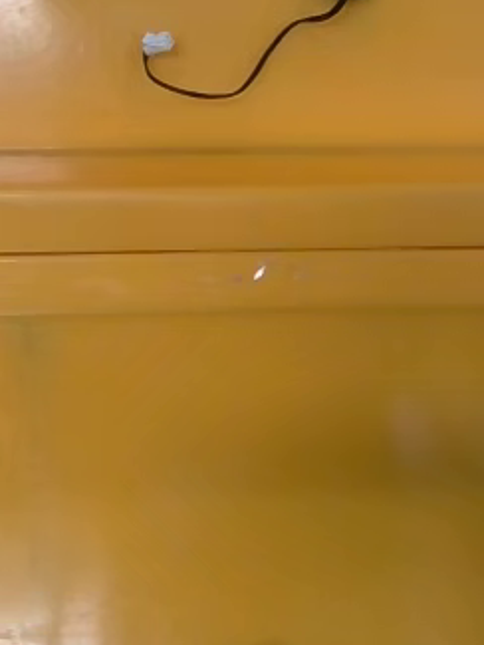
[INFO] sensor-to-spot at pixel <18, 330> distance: 25 centimeters
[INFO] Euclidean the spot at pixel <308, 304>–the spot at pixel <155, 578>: 14 centimeters
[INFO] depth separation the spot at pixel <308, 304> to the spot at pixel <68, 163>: 3 centimeters
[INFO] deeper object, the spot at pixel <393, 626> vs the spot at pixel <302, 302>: the spot at pixel <393, 626>
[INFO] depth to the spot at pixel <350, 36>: 24 centimeters
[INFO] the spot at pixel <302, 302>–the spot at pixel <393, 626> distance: 16 centimeters
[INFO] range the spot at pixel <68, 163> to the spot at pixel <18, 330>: 6 centimeters
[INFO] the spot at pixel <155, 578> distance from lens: 28 centimeters
